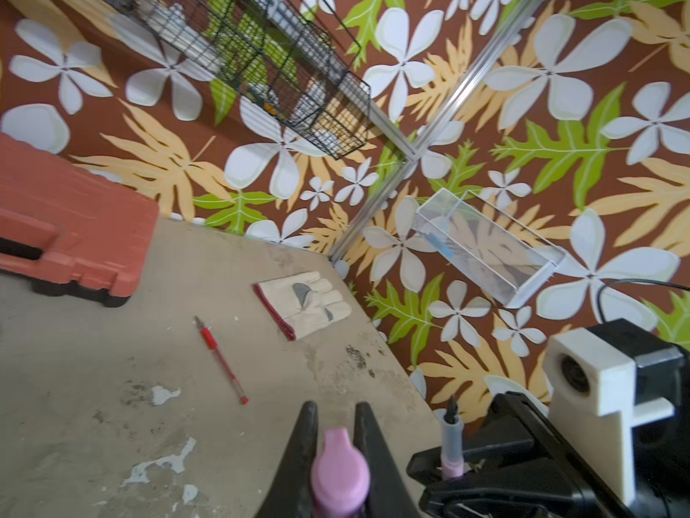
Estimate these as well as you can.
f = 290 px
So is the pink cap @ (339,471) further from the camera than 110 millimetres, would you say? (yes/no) no
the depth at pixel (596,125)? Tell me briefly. 613 millimetres or so.
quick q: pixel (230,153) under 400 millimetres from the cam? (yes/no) no
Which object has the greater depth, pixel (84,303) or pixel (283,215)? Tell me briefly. It's pixel (283,215).
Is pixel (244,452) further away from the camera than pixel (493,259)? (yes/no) no
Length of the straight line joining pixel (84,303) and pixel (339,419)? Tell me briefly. approx 378 millimetres
